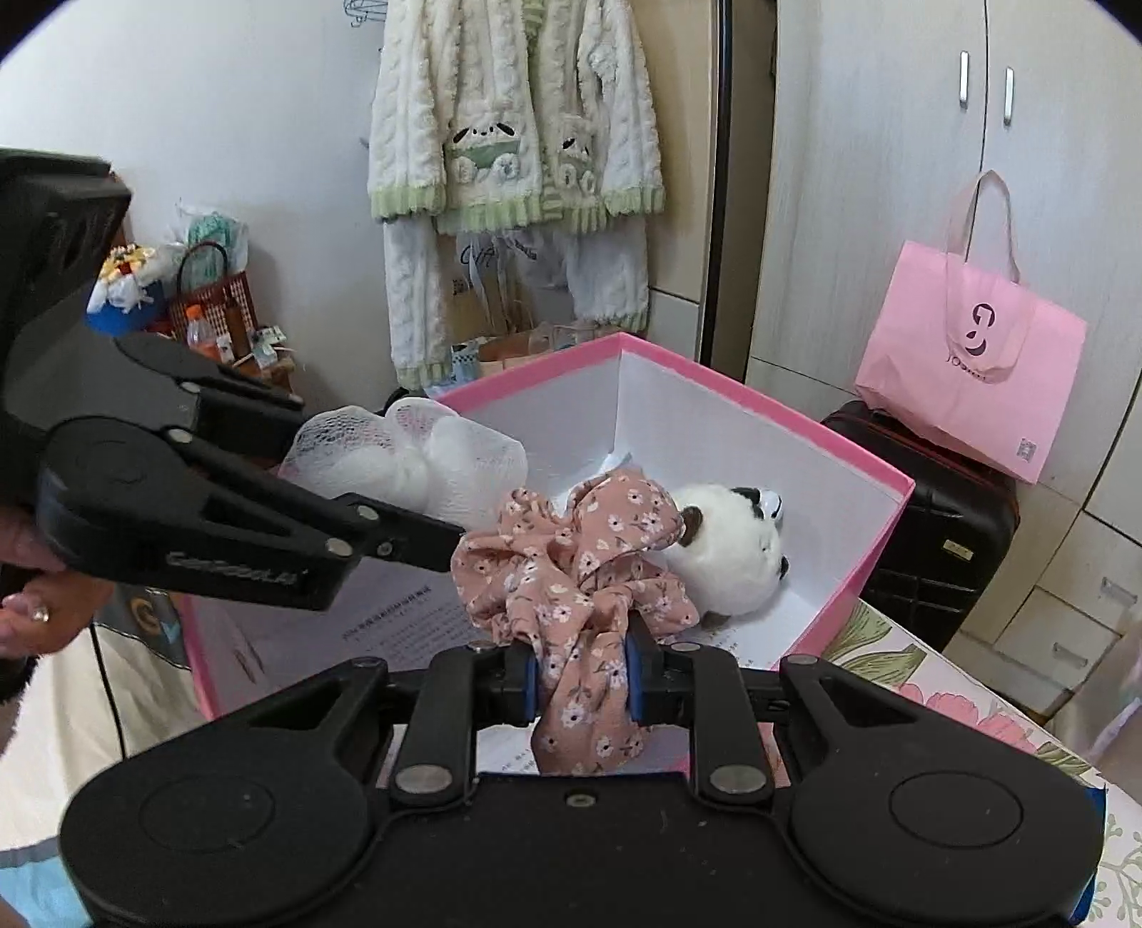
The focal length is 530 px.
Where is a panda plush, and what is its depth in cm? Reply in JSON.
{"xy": [729, 550], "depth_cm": 24.9}
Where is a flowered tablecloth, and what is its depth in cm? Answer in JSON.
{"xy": [950, 686], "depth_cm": 24.8}
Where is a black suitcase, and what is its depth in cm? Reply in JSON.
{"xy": [927, 527], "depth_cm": 62.7}
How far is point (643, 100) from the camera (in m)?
0.780
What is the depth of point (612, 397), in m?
0.355
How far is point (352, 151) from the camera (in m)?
1.074
